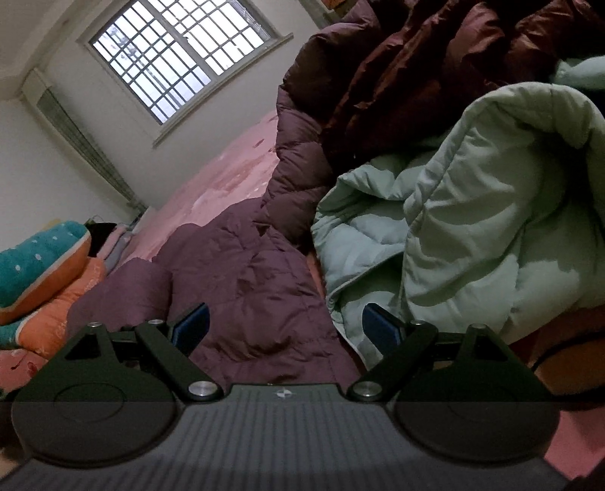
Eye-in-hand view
The spot at pixel (309, 224) has a depth from the camera of 0.30m.
From where the picture was taken, the spot at pixel (243, 125) is about 2.22m away.
The spot at pixel (108, 59) appears at a camera distance of 1.66m.
For the spot at pixel (324, 188) versus the spot at pixel (501, 144), the deeper object is the spot at pixel (324, 188).
As the crow flies, the spot at pixel (243, 125) to the spot at pixel (285, 62) is 0.67m.
When the spot at pixel (285, 62) and the spot at pixel (106, 250) are compared by camera distance, the farther is the spot at pixel (285, 62).
